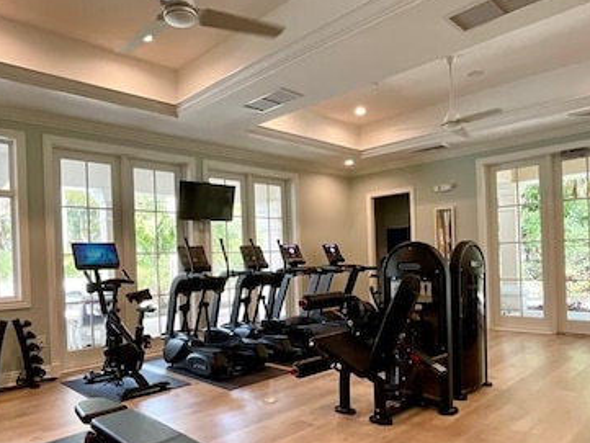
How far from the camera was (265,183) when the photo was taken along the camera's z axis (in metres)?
8.28

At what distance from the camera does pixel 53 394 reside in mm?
4388

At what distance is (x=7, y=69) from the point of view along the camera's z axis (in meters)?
4.41

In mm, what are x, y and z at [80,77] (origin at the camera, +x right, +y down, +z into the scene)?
(-2259, -1472, 4965)

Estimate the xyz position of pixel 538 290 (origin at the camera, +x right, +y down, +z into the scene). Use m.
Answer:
(3.83, 1.13, 7.32)

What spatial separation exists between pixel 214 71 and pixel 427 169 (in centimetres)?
481

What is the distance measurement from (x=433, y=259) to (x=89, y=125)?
14.5 feet

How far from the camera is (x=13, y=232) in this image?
5101 millimetres

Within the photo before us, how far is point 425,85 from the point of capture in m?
6.88

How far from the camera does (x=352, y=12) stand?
12.7ft

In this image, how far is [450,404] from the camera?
12.0 feet

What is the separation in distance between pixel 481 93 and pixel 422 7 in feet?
12.8

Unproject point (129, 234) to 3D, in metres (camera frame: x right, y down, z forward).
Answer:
(-2.22, 0.21, 6.10)

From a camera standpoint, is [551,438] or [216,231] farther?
[216,231]

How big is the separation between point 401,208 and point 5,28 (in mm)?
8785

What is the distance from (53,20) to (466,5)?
3741mm

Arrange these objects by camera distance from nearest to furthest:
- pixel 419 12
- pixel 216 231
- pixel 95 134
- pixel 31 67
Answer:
pixel 419 12
pixel 31 67
pixel 95 134
pixel 216 231

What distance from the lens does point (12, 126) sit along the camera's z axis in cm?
520

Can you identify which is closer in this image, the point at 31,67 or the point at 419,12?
the point at 419,12

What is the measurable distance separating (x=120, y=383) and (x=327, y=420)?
7.81ft

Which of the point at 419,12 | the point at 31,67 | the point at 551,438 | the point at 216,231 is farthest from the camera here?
the point at 216,231

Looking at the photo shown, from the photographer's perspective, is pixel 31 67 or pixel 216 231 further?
pixel 216 231

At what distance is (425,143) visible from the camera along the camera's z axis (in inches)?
307
